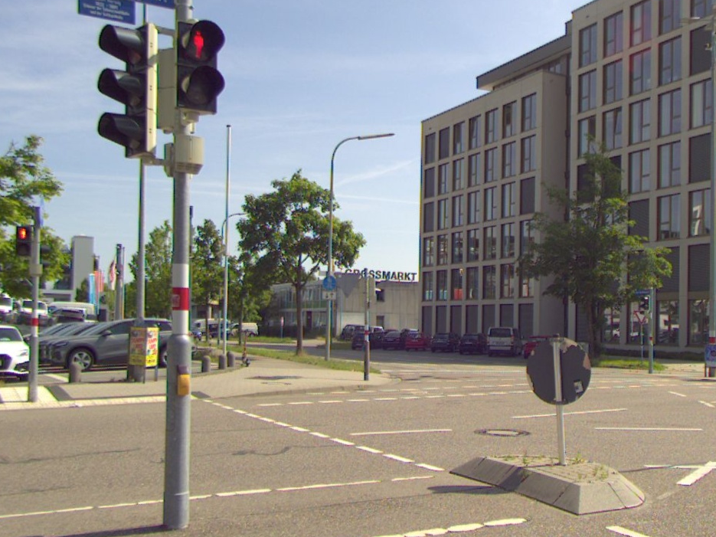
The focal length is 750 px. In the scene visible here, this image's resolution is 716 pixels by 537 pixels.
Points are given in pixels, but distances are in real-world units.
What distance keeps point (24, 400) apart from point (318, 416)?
5.90 m

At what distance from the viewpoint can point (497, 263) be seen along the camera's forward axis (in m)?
68.5

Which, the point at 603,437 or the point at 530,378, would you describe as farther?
the point at 603,437

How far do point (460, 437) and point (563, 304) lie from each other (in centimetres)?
5315

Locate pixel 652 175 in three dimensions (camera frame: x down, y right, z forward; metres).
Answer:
(-6.34, 20.89, 52.67)

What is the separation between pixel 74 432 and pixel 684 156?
49.1 meters

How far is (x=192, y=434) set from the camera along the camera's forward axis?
9.23 m

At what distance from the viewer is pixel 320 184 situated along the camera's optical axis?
33.6 meters

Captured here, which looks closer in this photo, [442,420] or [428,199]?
[442,420]

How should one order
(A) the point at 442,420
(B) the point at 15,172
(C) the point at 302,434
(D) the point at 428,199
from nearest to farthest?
(C) the point at 302,434, (A) the point at 442,420, (B) the point at 15,172, (D) the point at 428,199

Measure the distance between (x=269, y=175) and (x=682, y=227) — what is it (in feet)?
101

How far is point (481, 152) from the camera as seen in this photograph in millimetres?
71493

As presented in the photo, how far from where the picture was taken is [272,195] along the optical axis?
1291 inches

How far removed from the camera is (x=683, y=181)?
165 ft

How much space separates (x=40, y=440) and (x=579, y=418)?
7430mm

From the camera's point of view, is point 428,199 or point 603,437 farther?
point 428,199

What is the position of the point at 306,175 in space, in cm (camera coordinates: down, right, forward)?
(-390, -221, 3372)

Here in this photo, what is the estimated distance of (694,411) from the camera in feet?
41.0

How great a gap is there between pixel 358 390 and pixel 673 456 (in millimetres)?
9247

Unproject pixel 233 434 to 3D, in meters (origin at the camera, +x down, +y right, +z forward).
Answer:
(1.98, -1.53, 9.33)

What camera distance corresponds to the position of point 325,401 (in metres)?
13.7

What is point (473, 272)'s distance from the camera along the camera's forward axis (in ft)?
234

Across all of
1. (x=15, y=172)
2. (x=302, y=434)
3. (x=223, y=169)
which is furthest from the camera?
(x=223, y=169)
